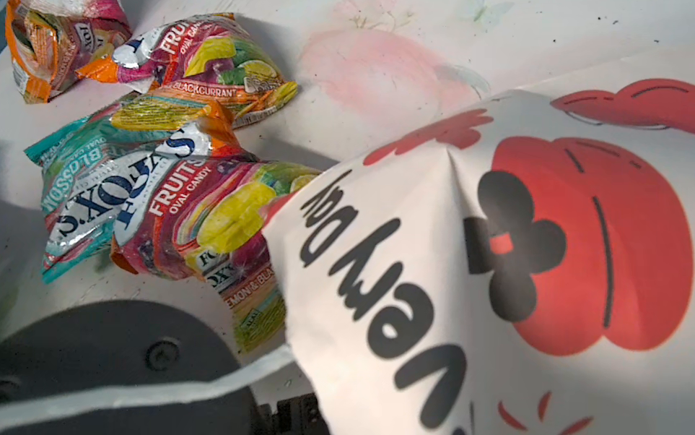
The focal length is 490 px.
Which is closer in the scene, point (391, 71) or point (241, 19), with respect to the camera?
point (391, 71)

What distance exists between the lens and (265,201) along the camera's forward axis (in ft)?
1.04

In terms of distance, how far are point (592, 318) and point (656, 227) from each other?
30mm

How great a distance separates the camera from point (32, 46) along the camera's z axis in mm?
504

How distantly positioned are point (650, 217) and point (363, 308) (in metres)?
0.08

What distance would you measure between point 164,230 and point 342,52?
0.647 ft

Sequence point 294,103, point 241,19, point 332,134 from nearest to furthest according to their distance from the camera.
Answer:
point 332,134
point 294,103
point 241,19

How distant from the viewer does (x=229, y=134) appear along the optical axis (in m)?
0.38

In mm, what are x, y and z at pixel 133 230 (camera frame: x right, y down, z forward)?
(-124, 8, 337)

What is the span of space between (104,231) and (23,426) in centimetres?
31.6

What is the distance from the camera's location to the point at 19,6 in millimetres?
521

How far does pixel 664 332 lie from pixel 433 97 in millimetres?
284

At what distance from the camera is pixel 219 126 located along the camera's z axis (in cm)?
37.7

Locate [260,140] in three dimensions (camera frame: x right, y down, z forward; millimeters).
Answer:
(-63, -57, 417)

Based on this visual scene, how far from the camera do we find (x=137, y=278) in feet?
1.36

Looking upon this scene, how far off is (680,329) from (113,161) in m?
0.38

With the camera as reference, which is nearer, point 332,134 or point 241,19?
point 332,134

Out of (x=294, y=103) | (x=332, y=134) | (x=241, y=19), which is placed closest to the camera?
(x=332, y=134)

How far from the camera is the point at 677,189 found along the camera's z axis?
4.64 inches

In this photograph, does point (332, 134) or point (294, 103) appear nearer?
point (332, 134)

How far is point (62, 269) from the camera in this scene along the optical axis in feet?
1.34

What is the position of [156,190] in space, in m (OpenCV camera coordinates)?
(-0.111, -0.015, 0.338)

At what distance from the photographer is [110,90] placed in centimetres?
53.4
